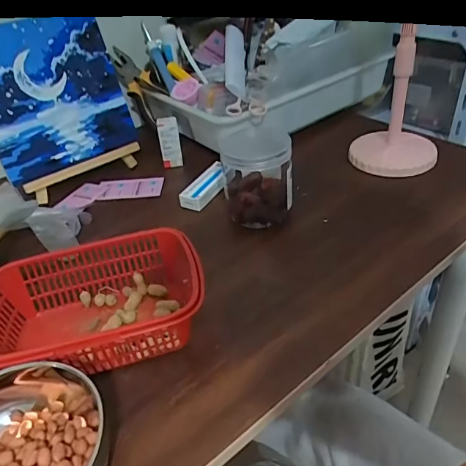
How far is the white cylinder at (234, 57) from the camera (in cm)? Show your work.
Edge pixels: (235, 26), (235, 96)
Actual size ≈ 10.3 cm
Apparent size = 96 − 26 = 70 px
Focal length ≈ 430 px
Distance = focal length × actual size / apparent size = 430 × 10.3 / 70 = 63.3 cm
